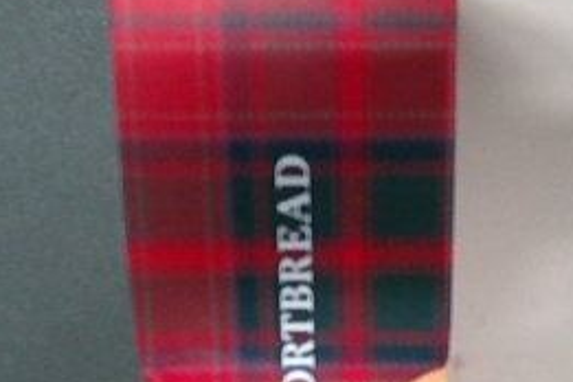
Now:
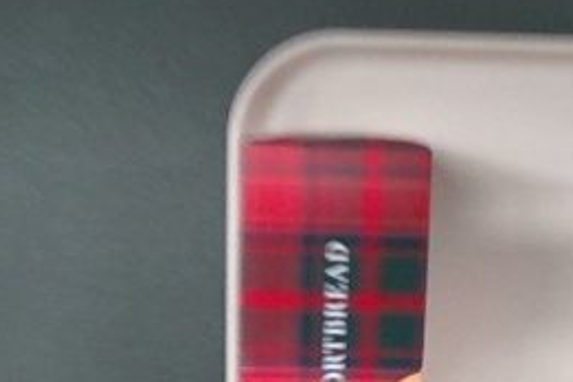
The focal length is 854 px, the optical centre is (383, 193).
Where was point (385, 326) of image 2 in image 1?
[381, 293]
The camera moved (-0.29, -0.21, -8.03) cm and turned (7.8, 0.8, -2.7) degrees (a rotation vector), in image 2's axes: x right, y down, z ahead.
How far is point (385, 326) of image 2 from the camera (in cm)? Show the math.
Match in image 1: (381, 293)
Lens distortion: small
Corrected for the turn = (381, 293) rotated by (-7.8, -0.8, 2.7) degrees = (361, 413)
Disparity in y = 413 - 326 = 87 px
Pixels from centre = 413 - 193 = 220 px
Depth = (focal length * move down - pixels from centre * move ahead) / disparity = (854 * (-0.21) - 220 * (-8.03)) / 87 = (-179.34 - (-1766.6)) / 87 = 1587.26 / 87 = 18.2 cm
